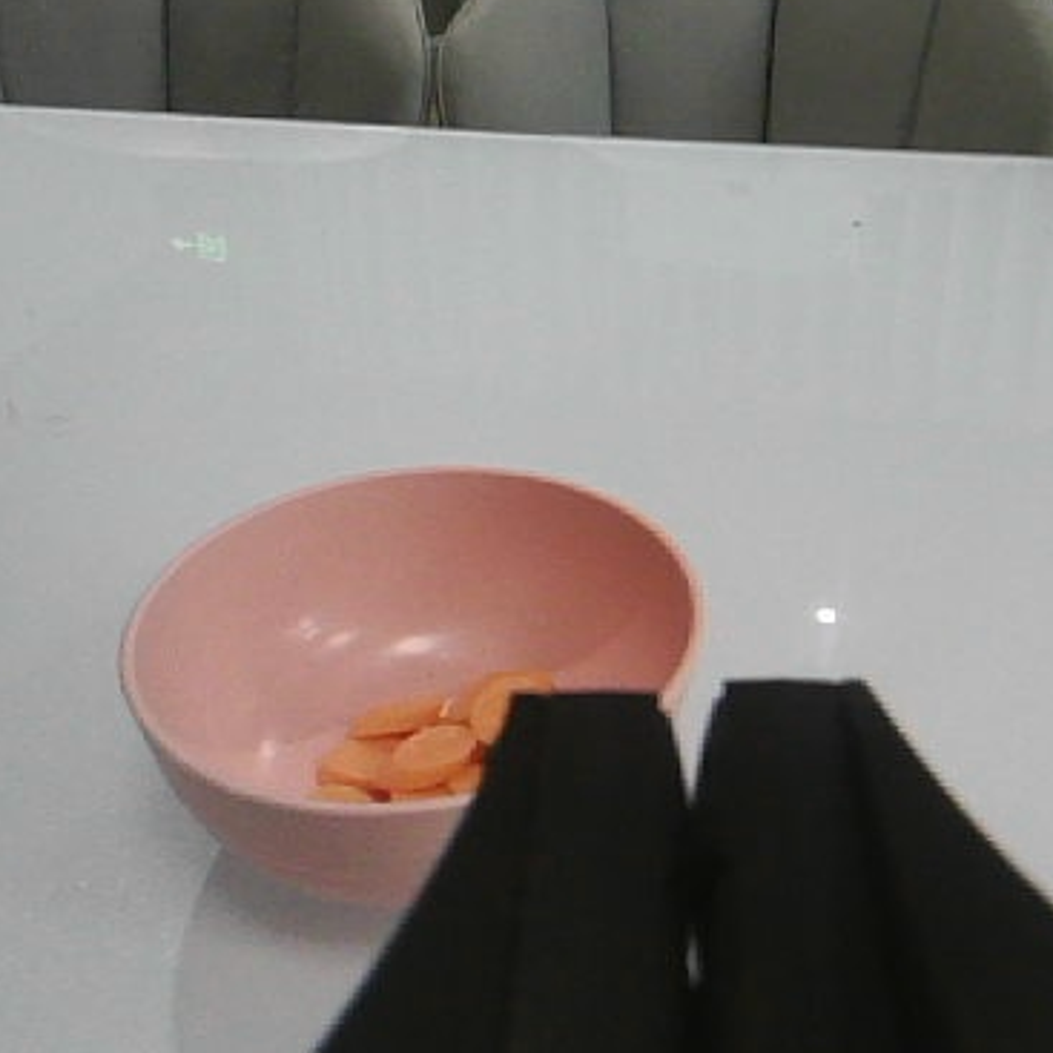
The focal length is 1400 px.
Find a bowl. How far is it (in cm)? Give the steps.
Location: (362, 592)
Endpoints: (187, 804), (611, 498)
Span in pixels = sqrt((611 - 187)^2 + (804 - 498)^2) = 523 px
True span ≈ 13.2 cm
Distance = focal length * true span / span in pixels = 1400 * 13.2 / 523 = 35.3 cm
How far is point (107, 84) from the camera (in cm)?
111.7
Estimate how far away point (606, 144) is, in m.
0.834
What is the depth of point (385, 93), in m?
1.018
